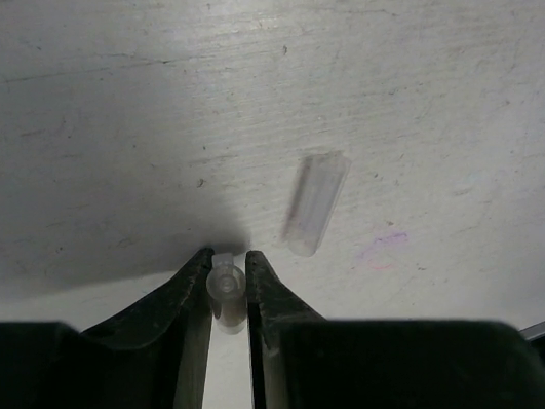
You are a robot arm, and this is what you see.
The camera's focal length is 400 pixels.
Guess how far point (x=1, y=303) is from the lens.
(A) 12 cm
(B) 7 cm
A
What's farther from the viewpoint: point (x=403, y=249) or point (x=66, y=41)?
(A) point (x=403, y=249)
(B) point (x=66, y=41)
A
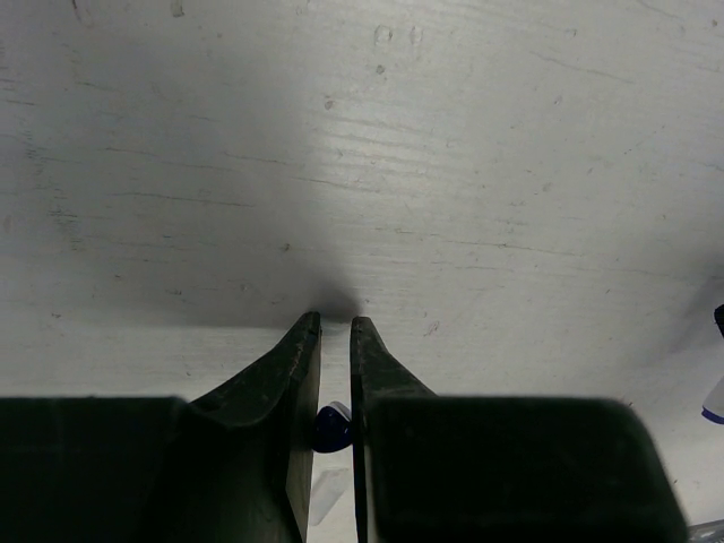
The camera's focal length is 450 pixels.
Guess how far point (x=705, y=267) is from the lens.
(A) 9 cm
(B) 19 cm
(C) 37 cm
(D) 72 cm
B
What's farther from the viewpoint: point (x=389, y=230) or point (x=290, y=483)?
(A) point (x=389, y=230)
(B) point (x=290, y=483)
A
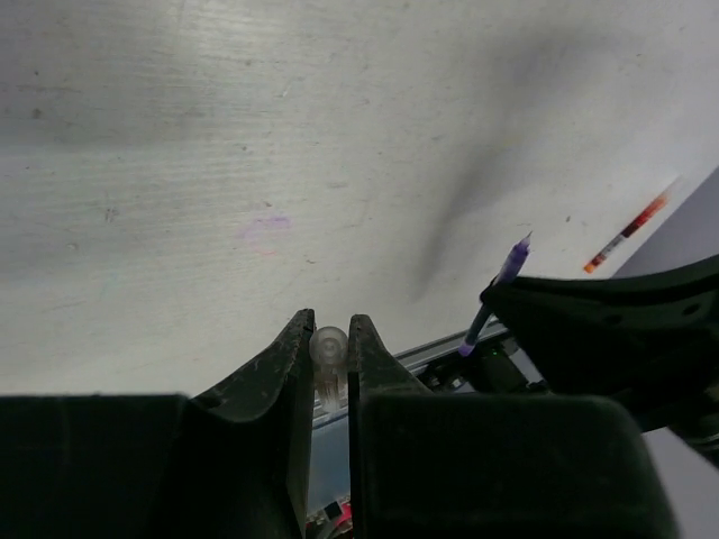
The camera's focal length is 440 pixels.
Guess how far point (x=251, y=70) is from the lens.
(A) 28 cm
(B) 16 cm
B
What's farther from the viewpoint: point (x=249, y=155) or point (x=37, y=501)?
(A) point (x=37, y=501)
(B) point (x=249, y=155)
B
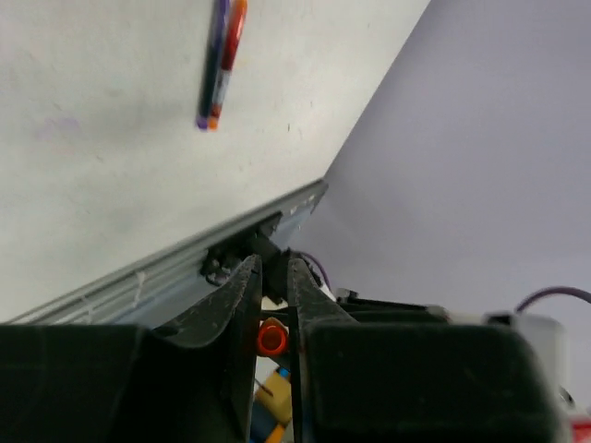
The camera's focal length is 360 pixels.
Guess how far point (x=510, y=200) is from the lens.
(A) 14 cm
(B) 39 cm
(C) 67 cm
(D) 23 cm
C
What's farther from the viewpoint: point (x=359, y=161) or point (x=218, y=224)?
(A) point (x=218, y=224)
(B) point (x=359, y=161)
B
